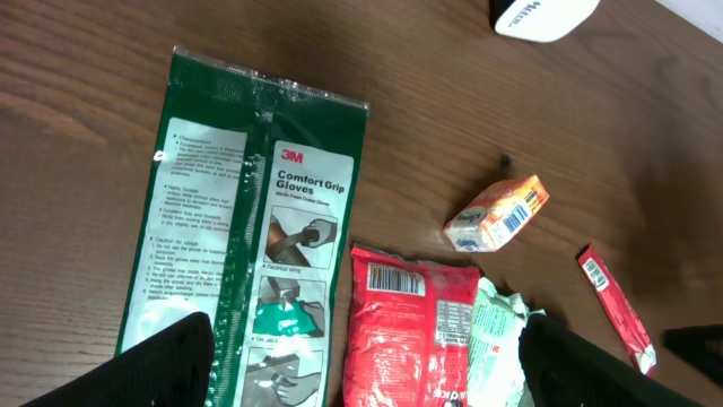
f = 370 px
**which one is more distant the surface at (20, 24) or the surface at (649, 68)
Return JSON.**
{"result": "surface at (649, 68)"}

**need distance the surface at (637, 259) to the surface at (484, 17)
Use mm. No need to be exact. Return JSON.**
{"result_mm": 315}

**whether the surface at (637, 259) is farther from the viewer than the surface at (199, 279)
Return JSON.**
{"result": true}

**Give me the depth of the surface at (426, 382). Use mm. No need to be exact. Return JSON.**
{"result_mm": 260}

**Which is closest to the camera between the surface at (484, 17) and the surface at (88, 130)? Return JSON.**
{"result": "surface at (88, 130)"}

